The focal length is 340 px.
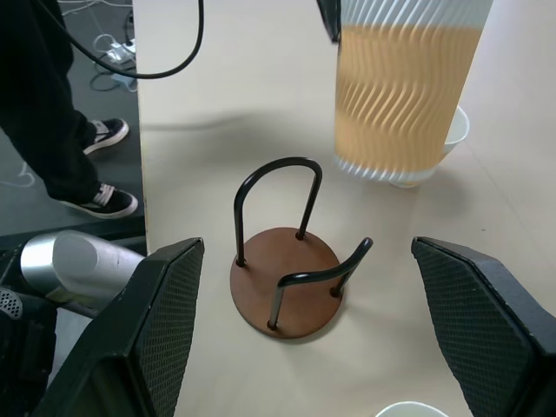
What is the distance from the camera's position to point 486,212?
37.7 cm

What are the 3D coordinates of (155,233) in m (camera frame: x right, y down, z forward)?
(-0.116, 0.024, 0.336)

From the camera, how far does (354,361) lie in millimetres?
285

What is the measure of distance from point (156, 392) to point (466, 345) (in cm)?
6.7

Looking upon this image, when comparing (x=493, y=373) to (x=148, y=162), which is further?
(x=148, y=162)

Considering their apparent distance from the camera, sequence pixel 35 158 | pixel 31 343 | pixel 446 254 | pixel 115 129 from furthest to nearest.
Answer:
1. pixel 115 129
2. pixel 35 158
3. pixel 31 343
4. pixel 446 254

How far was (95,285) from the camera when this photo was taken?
44.7 cm

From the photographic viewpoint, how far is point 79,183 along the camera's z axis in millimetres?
1068

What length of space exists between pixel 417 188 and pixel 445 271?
32.6cm

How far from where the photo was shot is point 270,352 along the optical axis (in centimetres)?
28.4

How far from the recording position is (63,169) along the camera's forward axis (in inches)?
39.72

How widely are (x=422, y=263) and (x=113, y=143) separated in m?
1.449

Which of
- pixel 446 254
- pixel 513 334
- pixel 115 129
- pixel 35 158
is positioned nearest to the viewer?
pixel 513 334

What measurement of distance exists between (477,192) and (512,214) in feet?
0.142

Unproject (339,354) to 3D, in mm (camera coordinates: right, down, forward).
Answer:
(55, 123, 287)

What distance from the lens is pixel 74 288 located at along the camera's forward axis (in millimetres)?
424

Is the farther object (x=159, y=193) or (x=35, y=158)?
(x=35, y=158)

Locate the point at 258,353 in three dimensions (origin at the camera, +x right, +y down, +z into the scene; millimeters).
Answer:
(-12, 120, 283)

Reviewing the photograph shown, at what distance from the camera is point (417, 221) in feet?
1.192

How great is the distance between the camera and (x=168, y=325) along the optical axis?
72mm

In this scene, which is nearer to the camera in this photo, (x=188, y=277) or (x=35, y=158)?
(x=188, y=277)

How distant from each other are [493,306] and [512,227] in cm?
37.2

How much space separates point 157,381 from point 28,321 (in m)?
0.366
